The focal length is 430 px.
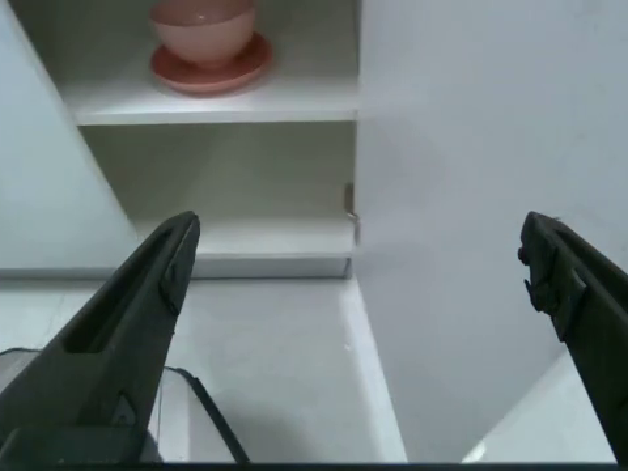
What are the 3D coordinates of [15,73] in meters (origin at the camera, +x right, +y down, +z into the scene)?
(-0.339, -0.184, 0.492)

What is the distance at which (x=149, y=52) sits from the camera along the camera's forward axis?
603mm

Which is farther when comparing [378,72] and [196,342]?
[196,342]

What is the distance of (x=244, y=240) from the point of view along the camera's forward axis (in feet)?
2.450

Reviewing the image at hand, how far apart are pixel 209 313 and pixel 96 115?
40.7cm

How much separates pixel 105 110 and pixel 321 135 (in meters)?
0.439

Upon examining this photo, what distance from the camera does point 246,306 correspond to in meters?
0.808

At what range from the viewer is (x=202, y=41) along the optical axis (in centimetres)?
54.1

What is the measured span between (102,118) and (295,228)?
1.117 ft

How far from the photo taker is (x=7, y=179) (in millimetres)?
633

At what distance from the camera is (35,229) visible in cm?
72.6

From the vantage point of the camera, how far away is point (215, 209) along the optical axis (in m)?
0.786

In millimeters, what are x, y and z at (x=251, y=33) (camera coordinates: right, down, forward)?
(-84, -275, 577)

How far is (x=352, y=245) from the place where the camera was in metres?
0.727

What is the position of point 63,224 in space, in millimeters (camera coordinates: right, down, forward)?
(-412, -18, 713)

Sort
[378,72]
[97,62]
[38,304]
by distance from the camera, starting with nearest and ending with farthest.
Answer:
[378,72]
[97,62]
[38,304]

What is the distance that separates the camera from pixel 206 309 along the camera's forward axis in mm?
810

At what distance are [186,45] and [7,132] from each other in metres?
0.259

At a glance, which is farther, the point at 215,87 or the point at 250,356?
the point at 250,356

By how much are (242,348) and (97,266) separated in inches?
12.56

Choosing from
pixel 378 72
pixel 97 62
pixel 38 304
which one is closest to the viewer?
pixel 378 72

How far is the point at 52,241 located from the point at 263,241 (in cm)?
36.5

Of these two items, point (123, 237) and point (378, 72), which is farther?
point (123, 237)
